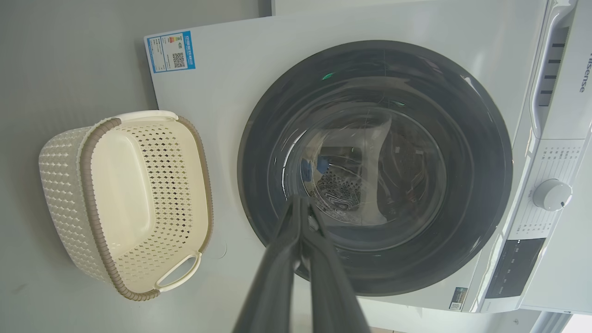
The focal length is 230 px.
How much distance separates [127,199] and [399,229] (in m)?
0.485

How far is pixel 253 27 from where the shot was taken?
1.019ft

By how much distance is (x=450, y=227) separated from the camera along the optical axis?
355 mm

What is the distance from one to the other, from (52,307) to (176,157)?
273mm

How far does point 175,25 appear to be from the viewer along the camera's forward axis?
379 millimetres

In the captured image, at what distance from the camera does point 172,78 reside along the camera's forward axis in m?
0.377

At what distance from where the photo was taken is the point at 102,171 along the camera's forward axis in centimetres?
36.0

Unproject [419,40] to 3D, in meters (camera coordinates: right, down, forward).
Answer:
(0.155, -0.152, 0.281)

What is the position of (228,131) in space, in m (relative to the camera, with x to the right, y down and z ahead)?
(-0.118, -0.054, 0.402)

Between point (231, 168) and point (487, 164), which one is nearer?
point (487, 164)

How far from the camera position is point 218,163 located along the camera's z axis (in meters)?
0.441

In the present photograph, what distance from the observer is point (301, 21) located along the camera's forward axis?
29.6 centimetres

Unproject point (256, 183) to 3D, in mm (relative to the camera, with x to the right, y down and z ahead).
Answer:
(-68, 39, 399)

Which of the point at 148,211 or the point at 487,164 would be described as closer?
the point at 487,164

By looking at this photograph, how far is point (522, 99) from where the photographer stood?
0.280m

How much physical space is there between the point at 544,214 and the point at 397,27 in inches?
14.07

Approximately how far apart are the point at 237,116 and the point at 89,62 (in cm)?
23.1

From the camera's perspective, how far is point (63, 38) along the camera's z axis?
0.293m

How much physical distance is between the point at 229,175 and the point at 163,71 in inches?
8.45

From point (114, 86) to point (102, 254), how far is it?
26.5cm
